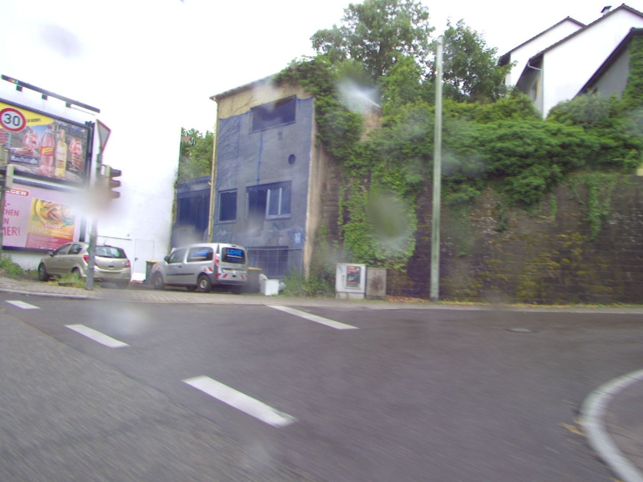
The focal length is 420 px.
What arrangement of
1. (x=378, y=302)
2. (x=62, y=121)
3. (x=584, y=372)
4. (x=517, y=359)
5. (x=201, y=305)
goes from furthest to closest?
(x=62, y=121)
(x=378, y=302)
(x=201, y=305)
(x=517, y=359)
(x=584, y=372)

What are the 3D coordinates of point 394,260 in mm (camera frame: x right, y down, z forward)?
(3049, 806, 17376)

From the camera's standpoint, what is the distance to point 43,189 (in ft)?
63.0

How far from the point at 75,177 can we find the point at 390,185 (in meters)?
14.4

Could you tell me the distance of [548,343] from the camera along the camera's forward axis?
7.47 metres

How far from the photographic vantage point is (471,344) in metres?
7.37

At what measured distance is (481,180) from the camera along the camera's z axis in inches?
687

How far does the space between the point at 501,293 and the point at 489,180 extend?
186 inches

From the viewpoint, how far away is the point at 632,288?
15.4 meters

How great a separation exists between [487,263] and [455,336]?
379 inches

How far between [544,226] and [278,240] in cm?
1120

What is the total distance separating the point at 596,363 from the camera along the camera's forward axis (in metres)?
6.16

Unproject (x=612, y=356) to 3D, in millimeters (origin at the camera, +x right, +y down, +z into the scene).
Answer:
(4683, 1796, 6460)

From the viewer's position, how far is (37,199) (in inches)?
749

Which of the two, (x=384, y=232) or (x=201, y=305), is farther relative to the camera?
(x=384, y=232)

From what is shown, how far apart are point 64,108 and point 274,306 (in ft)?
50.9

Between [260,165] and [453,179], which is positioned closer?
[453,179]

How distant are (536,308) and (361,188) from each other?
8.49 metres

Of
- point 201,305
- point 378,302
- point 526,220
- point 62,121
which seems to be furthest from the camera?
point 62,121

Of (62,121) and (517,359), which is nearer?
(517,359)

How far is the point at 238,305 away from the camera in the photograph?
10780 mm

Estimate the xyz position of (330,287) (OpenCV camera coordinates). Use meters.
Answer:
(0.40, 1.88, 17.51)

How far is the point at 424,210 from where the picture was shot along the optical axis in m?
17.8
